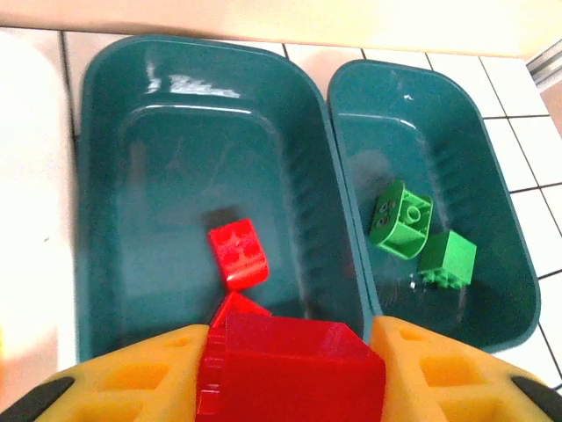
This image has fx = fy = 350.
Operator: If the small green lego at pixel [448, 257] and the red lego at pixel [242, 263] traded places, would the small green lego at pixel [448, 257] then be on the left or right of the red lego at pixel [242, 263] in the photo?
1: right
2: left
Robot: 2
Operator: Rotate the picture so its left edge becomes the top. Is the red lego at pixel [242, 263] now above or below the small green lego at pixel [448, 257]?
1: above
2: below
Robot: 1
